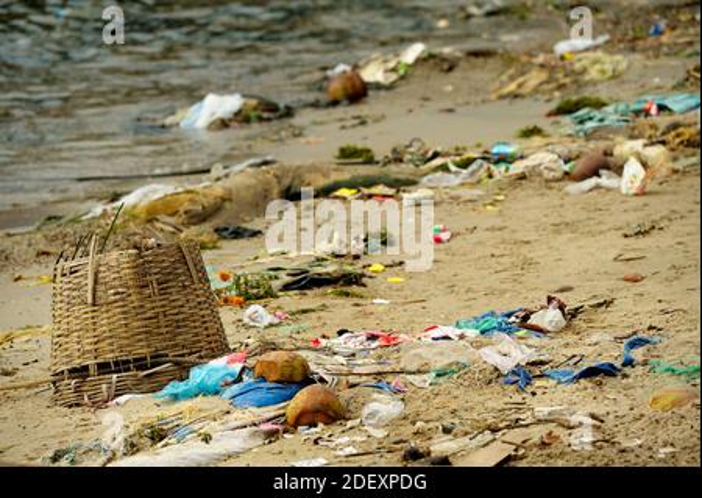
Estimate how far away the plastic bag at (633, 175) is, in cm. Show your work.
Endpoints: (636, 157), (628, 195)
Actual span ≈ 25.3 cm
Span in the image = sqrt((636 - 628)^2 + (195 - 157)^2) = 39 px
Focal length ≈ 2800 px
Depth = focal length * actual span / span in the image = 2800 * 25.3 / 39 = 1816.4 cm
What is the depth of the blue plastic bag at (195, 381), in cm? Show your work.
Endpoints: (157, 392), (238, 378)
Actual span ≈ 32.4 cm
Span in the image = sqrt((238 - 157)^2 + (392 - 378)^2) = 82 px
Depth = focal length * actual span / span in the image = 2800 * 32.4 / 82 = 1106.3 cm
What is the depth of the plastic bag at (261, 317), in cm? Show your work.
Endpoints: (246, 307), (278, 324)
Actual span ≈ 17.7 cm
Span in the image = sqrt((278 - 246)^2 + (324 - 307)^2) = 36 px
Depth = focal length * actual span / span in the image = 2800 * 17.7 / 36 = 1376.7 cm
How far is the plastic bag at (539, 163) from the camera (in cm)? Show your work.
Endpoints: (509, 166), (565, 170)
Actual span ≈ 40.0 cm
Span in the image = sqrt((565 - 509)^2 + (170 - 166)^2) = 56 px
Depth = focal length * actual span / span in the image = 2800 * 40.0 / 56 = 2000.0 cm
